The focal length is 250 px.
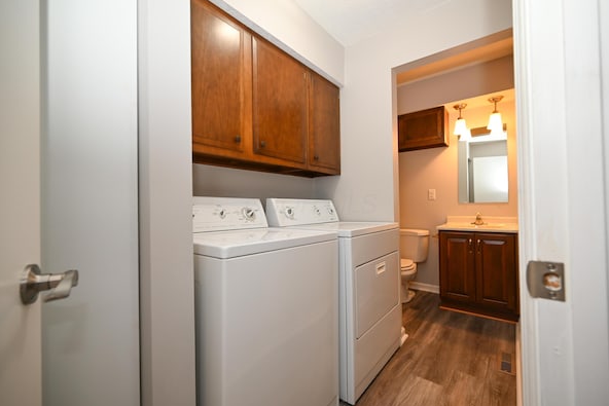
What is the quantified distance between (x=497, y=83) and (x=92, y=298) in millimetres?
3227

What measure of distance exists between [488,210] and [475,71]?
1.44 metres

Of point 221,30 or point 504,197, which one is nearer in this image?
point 221,30

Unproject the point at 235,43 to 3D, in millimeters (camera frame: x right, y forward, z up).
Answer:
(-382, 1419, 883)

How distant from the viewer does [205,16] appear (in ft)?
4.19

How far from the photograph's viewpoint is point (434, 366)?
5.51 ft

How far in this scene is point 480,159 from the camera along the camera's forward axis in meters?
2.76

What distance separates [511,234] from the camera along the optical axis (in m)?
2.21

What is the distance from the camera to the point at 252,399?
925 millimetres

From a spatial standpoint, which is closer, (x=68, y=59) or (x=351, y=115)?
(x=68, y=59)

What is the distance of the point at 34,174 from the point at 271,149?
1.22m

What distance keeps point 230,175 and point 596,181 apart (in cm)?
168

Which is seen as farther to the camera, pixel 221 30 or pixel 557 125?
pixel 221 30

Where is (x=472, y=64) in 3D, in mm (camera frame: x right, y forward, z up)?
(1659, 2465, 1369)

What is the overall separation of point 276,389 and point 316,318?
1.03 ft

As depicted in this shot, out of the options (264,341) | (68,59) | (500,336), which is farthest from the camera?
(500,336)

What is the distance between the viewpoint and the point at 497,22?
1.57 m

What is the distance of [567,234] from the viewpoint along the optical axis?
1.33 feet

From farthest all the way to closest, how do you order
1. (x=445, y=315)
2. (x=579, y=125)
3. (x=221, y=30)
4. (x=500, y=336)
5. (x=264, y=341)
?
(x=445, y=315)
(x=500, y=336)
(x=221, y=30)
(x=264, y=341)
(x=579, y=125)

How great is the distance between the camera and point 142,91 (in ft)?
2.63

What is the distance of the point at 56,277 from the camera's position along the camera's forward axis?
49 centimetres

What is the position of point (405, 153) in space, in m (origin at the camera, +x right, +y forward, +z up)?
(1.30, 3.22, 0.63)

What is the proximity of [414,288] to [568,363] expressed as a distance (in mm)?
3026
